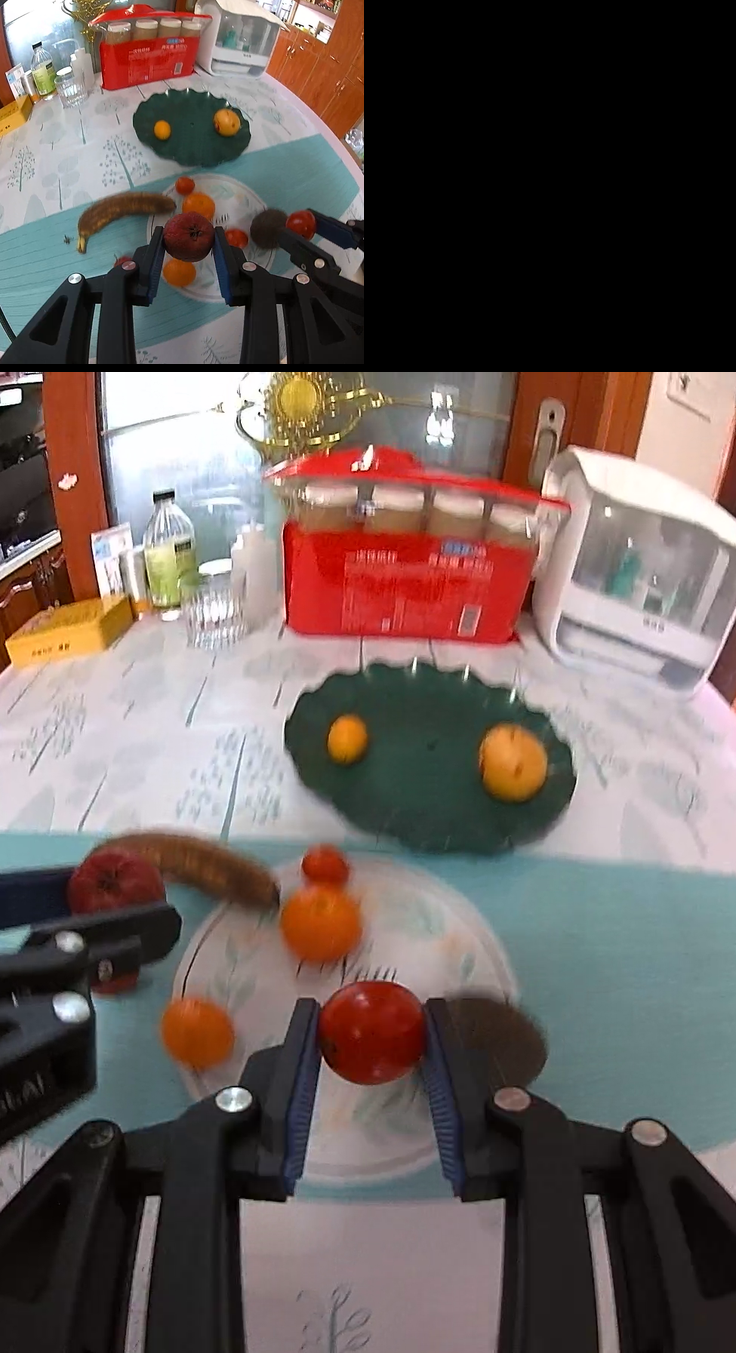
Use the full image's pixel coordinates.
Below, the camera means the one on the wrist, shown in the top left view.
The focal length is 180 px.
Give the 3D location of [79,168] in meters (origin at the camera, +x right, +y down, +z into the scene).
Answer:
(-0.186, -0.025, 0.289)

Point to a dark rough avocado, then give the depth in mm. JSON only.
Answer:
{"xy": [266, 228], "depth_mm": 215}

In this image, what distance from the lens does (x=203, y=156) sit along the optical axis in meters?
0.32

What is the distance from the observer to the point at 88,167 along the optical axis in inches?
11.52

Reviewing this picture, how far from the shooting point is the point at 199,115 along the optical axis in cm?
38.6

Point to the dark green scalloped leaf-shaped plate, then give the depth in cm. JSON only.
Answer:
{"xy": [187, 152], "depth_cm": 32.1}

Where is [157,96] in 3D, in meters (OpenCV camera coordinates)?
(-0.057, -0.200, 0.388)

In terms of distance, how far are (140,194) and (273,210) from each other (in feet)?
0.61

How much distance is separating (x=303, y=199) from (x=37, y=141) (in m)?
0.60

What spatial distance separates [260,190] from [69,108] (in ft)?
1.61

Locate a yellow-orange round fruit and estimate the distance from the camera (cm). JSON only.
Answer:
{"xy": [226, 121], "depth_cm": 32.2}

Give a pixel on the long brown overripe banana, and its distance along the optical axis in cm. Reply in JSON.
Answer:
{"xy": [124, 212], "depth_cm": 23.2}

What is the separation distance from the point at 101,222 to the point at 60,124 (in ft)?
0.97

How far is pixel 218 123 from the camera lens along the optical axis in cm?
33.2

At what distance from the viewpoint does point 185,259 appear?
0.11m

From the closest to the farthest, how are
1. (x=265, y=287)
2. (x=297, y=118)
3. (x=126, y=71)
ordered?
(x=265, y=287) < (x=126, y=71) < (x=297, y=118)

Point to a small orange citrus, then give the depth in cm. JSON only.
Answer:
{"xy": [162, 129], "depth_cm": 31.8}

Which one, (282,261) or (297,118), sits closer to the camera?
(282,261)

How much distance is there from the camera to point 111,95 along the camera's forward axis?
1.375 feet

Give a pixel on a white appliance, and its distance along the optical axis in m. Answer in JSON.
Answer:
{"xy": [241, 43], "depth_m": 0.438}

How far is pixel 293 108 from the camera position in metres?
0.50

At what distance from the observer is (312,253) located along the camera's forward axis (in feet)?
0.29
